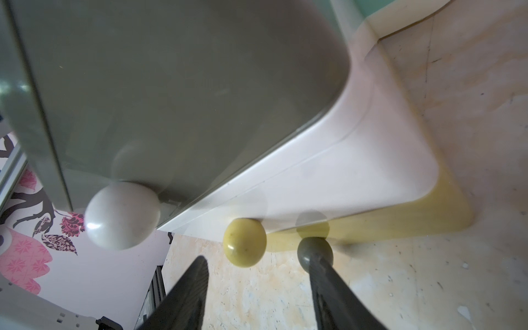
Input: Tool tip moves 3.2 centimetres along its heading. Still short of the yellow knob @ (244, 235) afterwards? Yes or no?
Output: No.
